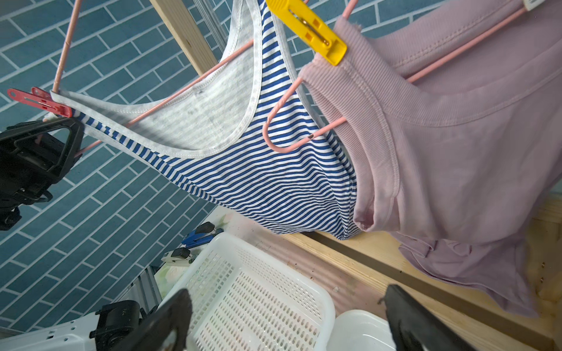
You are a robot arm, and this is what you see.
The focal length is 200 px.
(1) At what distance from the camera does the spot at (144, 336) appear?
Solution: Somewhere near 0.066 m.
(2) Which one is more distant from the lens: the spot at (168, 106) or the spot at (278, 87)?
Solution: The farther one is the spot at (168, 106).
(3) the spot at (169, 16) vs the spot at (267, 113), which is further away
Solution: The spot at (169, 16) lies farther out.
(4) quick q: the spot at (101, 203) under 1 m from the cam? Reply YES or NO.
Solution: YES
(5) If I'm looking through this camera, how far away is the spot at (347, 275)?
Solution: Maybe 0.401 m.
(6) For the log: distance between the spot at (144, 336) and the spot at (169, 16)?
Solution: It's about 0.458 m.
(7) Quick check: how far is the spot at (101, 203) from the spot at (168, 106)?
Solution: The distance is about 0.559 m.
(8) how far the spot at (278, 87) from the spot at (347, 275)
Solution: It's about 0.355 m.
